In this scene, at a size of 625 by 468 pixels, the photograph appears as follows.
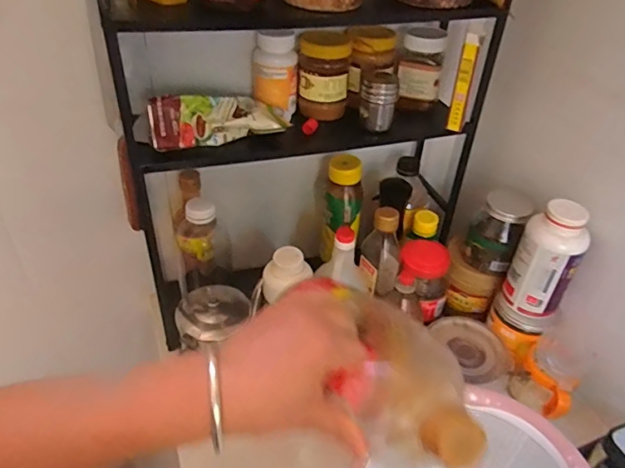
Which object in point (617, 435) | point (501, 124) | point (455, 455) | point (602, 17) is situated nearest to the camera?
point (455, 455)

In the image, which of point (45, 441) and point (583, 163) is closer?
point (45, 441)

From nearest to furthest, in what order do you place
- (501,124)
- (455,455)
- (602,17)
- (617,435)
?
1. (455,455)
2. (617,435)
3. (602,17)
4. (501,124)

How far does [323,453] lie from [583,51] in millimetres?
711

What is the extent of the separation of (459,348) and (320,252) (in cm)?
31.3

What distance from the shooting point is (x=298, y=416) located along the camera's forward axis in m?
0.325

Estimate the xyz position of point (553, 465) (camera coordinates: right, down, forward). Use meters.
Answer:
(0.299, 0.288, 0.612)

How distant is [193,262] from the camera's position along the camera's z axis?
81.2 cm

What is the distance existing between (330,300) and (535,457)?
45.0cm

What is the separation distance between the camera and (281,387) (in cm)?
30.5

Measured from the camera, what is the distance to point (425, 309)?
2.648 feet

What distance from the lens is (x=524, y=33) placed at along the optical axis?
2.578ft

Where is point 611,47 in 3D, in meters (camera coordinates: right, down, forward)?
(0.450, -0.281, 0.743)

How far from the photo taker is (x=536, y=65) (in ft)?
2.608

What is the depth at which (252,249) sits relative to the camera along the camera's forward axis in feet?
3.080

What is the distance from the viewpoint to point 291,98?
0.712 meters

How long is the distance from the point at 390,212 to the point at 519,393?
0.339m

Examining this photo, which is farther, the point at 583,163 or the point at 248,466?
the point at 583,163

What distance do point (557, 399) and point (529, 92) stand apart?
47.9 centimetres

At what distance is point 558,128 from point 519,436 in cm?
48.1

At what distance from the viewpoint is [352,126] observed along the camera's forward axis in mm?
717

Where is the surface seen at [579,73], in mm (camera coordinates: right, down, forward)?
(418, -252, 772)

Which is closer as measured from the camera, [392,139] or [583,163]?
[392,139]
